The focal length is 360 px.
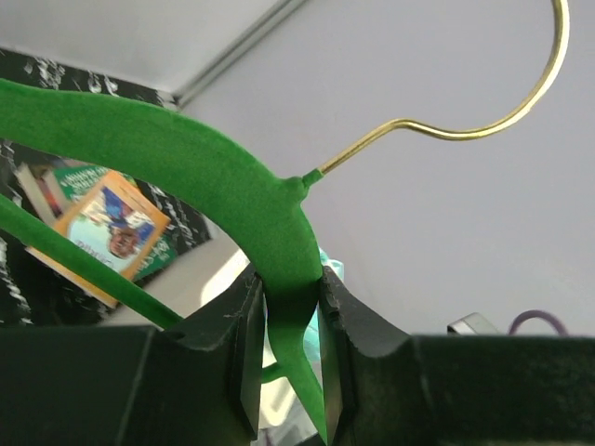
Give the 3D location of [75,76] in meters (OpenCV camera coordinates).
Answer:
(-0.423, -0.284, 0.680)

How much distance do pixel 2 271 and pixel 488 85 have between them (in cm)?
78.3

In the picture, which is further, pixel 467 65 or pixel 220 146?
pixel 467 65

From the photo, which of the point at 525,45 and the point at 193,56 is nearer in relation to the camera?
the point at 525,45

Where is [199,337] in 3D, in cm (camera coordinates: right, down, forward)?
(-2.0, 2.3, 7.4)

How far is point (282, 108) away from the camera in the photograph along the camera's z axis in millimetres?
802

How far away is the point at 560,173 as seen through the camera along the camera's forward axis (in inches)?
22.63

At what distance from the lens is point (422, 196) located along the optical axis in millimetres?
686

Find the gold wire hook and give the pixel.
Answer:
(466, 134)

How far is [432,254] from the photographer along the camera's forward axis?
692 millimetres

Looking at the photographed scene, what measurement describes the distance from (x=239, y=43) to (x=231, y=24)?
0.174 ft

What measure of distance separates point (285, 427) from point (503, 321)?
0.489m

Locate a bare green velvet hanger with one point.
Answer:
(187, 153)

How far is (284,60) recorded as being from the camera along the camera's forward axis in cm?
78.1

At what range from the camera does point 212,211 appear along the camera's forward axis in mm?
109

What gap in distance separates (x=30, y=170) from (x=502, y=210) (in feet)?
2.463

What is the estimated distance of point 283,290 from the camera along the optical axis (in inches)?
5.00

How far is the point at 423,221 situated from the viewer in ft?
2.270

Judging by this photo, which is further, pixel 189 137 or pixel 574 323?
pixel 574 323
